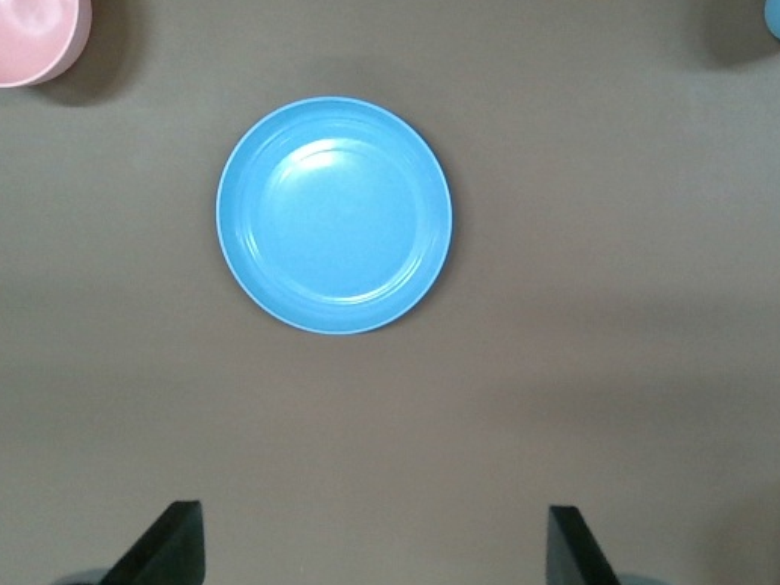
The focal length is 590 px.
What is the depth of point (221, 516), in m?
0.581
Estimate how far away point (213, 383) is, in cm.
55.1
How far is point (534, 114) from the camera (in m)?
0.494
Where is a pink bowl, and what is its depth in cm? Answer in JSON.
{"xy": [11, 0], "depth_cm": 47.1}
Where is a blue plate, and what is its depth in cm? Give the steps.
Position in the image: (333, 194)
Edge pixels: (334, 97), (334, 333)
Apparent span = 333 - 97 = 236 px
Physical span ≈ 20.0 cm
Depth = focal length * physical span / apparent span = 590 * 20.0 / 236 = 50.0 cm
